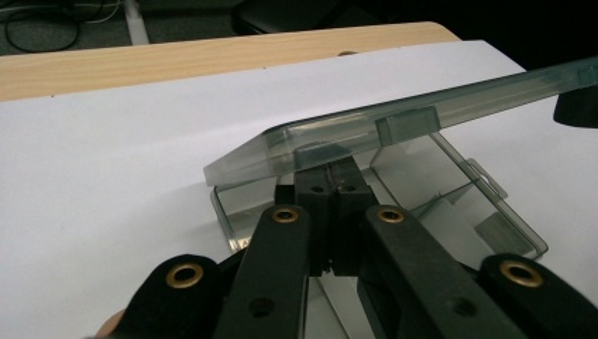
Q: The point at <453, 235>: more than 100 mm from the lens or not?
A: yes
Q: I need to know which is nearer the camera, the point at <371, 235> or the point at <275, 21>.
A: the point at <371, 235>
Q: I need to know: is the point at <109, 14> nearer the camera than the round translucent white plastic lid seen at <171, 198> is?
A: not found
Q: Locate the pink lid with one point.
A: not in the image
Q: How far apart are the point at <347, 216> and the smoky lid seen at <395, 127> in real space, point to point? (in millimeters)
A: about 34 mm
